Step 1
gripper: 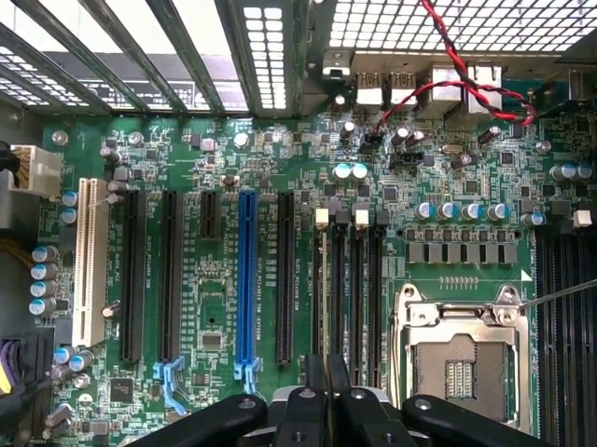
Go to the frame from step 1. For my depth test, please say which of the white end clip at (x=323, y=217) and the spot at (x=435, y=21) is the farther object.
The white end clip at (x=323, y=217).
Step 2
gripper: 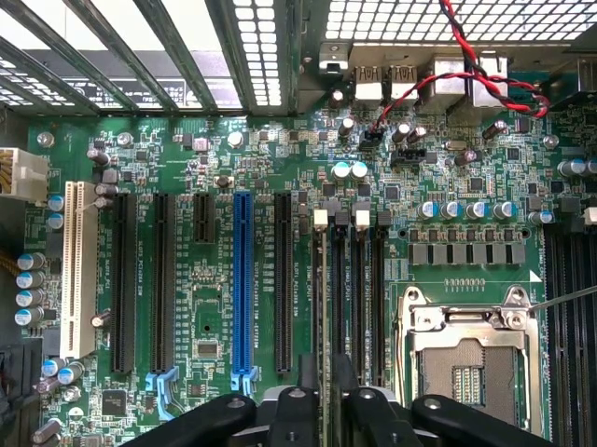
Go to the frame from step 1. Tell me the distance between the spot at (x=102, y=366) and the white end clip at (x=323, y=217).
About 14.3 cm.
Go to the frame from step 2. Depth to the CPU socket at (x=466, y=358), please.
About 19.0 cm.
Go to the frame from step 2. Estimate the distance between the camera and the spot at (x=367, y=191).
About 19.6 cm.
